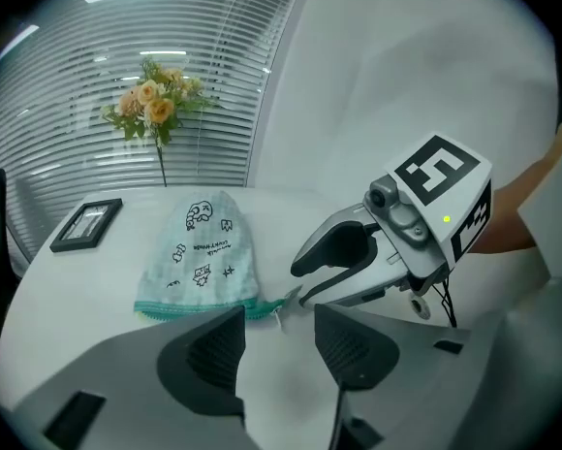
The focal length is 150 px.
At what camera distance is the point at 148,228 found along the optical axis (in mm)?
211

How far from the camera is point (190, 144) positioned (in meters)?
0.352

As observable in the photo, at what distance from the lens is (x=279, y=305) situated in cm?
15.1

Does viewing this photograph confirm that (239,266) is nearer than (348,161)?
Yes

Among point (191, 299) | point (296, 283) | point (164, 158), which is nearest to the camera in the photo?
point (191, 299)

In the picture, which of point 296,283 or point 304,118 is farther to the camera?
point 304,118

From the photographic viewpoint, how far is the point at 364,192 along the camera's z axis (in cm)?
41.9

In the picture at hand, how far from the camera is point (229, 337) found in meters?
0.062

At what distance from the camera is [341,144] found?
1.548 feet

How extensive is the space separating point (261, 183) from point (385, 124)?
439mm

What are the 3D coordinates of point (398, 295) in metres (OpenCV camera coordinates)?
(0.229, 0.134, 0.217)

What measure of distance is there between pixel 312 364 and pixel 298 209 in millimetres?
354

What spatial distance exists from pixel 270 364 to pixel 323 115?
62.7 centimetres

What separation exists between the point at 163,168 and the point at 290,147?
0.401 meters

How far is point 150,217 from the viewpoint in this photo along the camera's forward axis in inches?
9.24

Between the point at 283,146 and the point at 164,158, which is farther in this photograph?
the point at 283,146

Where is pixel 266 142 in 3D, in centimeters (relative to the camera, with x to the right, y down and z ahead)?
(-4.6, -26.6, 43.6)

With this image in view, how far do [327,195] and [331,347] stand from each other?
0.545 metres

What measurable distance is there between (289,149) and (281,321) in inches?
19.33

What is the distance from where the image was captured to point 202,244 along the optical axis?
0.585 feet

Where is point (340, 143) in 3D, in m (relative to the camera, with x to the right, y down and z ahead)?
(0.213, -0.300, 0.473)

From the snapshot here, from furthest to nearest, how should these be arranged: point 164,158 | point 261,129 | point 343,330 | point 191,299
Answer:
point 261,129
point 164,158
point 191,299
point 343,330

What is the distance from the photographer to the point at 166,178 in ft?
1.205
